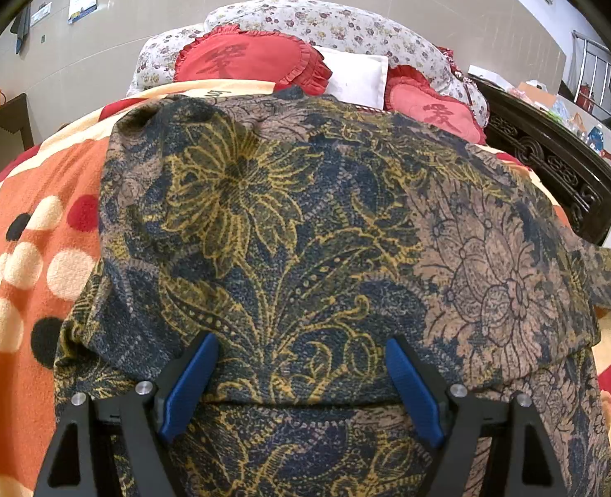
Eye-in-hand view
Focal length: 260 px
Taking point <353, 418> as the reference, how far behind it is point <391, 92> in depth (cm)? about 57.4 cm
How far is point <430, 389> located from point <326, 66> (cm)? about 65.8 cm
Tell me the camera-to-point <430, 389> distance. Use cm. about 6.8 cm
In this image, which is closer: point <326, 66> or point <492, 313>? point <492, 313>
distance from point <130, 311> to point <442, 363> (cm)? about 14.6 cm
